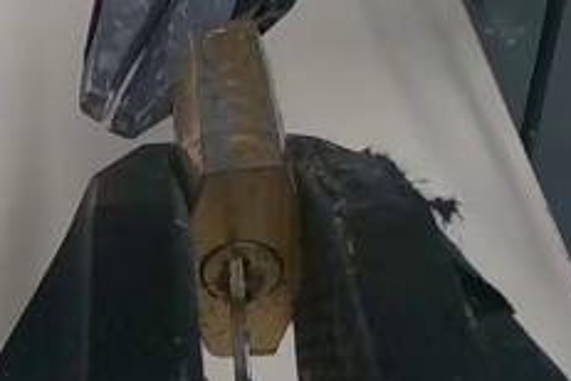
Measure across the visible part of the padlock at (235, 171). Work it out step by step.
Real size ≈ 3.7 cm
Edge pixels: (216, 28), (261, 354)
Size in pixels = √((261 - 216)² + (354 - 28)²) = 329 px
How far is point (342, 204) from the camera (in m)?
0.082
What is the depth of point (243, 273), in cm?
9.2
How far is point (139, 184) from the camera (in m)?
0.087
